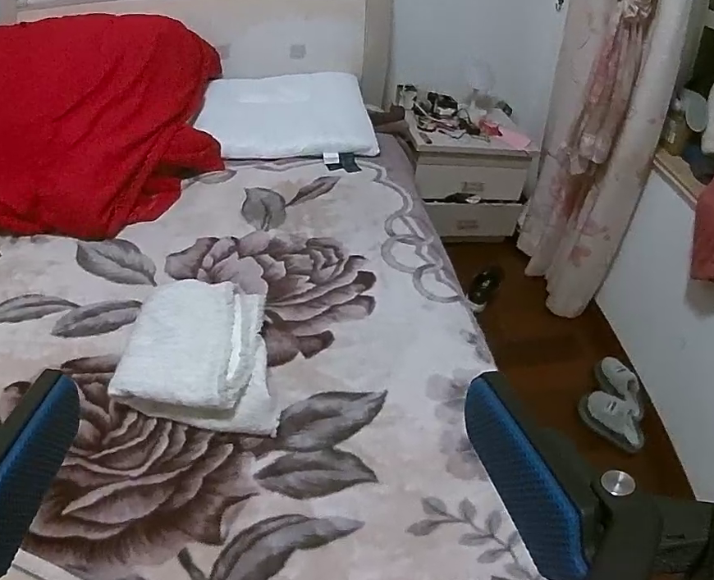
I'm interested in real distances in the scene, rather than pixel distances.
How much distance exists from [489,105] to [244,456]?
5.345 ft

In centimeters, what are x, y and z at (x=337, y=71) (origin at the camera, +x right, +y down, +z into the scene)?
(-5.1, -75.1, 162.6)

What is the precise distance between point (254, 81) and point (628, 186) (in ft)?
4.091

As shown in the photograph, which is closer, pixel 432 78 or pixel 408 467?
pixel 408 467

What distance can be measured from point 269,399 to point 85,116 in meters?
0.866

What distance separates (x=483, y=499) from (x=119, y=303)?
0.782 metres

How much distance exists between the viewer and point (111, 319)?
913mm

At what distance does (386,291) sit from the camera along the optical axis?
107.8cm

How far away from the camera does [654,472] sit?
4.136 ft

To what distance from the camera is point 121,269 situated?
1.017 m

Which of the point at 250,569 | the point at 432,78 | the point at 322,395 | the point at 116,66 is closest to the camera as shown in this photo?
the point at 250,569

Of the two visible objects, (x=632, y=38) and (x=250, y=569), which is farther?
(x=632, y=38)

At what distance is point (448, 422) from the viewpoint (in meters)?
0.849

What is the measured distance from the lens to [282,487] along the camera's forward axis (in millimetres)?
714

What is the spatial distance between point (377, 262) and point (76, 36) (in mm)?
1047

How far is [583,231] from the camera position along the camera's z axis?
152.4 cm

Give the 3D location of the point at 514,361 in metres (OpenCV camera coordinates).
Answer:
(0.511, 0.234, 1.556)

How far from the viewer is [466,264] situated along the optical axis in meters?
1.854

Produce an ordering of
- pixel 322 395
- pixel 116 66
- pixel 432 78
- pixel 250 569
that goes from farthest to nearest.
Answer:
pixel 432 78
pixel 116 66
pixel 322 395
pixel 250 569

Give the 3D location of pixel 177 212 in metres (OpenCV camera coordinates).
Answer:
(-0.445, -0.189, 1.186)

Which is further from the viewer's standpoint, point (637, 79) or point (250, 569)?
point (637, 79)

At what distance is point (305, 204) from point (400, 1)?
35.35 inches

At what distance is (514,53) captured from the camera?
5.849ft
